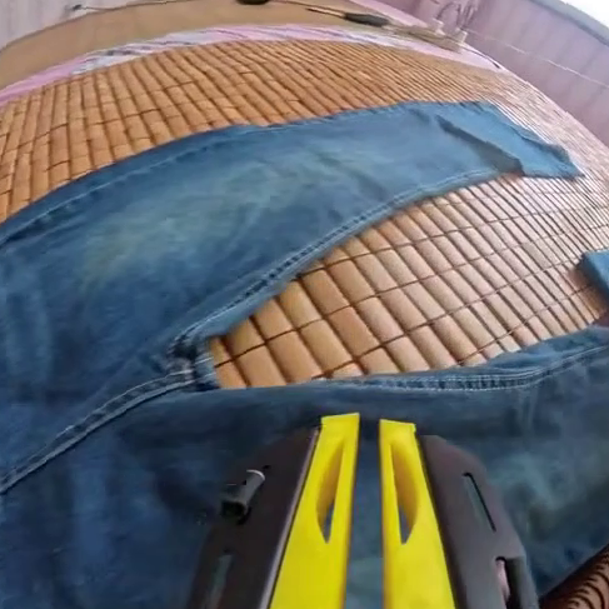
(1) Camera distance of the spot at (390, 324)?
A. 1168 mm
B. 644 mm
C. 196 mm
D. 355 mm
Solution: D
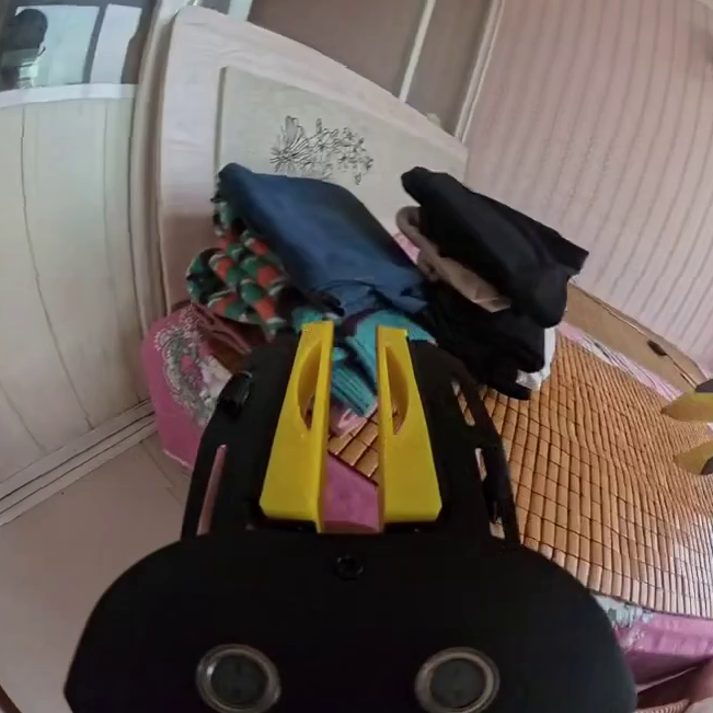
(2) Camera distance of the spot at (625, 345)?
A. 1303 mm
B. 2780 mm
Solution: A
